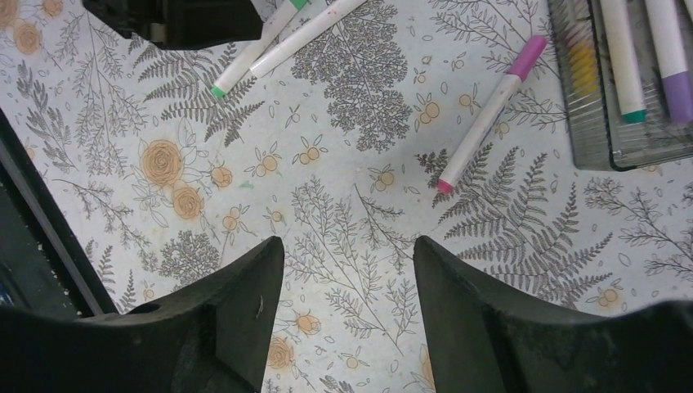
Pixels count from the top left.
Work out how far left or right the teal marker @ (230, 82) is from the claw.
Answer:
9.5 cm left.
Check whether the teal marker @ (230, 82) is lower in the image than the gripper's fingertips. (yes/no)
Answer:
No.
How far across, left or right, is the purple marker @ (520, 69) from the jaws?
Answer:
11.7 cm right.
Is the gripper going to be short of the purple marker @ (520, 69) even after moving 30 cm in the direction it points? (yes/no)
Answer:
No.
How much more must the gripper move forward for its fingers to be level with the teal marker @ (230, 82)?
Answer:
Approximately 16.9 cm.
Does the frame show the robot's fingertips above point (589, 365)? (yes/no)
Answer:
Yes.
